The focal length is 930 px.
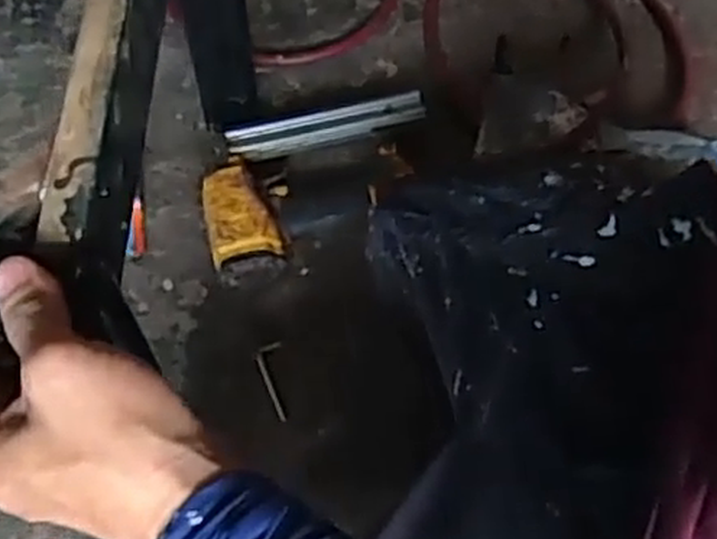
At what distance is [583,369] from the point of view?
0.532 metres

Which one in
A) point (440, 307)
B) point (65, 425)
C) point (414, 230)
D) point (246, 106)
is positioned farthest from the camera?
point (246, 106)

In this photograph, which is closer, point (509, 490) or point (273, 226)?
point (509, 490)

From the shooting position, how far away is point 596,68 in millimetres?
946

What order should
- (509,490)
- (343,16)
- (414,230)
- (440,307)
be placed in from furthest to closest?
(343,16), (414,230), (440,307), (509,490)

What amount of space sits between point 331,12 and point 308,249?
286 mm

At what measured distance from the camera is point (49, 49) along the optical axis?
0.953 metres

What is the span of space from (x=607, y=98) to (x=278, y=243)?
368mm

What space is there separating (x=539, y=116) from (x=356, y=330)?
279 mm

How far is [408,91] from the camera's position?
2.940 ft

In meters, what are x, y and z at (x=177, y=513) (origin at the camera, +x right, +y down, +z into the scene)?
(-0.061, 0.081, 0.321)

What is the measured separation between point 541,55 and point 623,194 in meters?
0.402

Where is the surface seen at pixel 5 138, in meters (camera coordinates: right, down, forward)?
(-0.354, -0.131, 0.911)

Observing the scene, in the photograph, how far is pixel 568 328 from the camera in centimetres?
55.9

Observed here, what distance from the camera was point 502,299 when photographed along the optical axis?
597mm

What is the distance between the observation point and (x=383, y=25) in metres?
0.972

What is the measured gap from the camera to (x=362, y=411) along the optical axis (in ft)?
2.574

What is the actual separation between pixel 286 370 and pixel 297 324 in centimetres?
4.3

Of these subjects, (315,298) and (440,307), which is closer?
(440,307)

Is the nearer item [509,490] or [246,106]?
[509,490]

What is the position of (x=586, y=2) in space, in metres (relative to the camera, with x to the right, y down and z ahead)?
(0.243, -0.286, 0.989)

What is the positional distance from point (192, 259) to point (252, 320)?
8.5 centimetres

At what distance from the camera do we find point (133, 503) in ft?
1.061
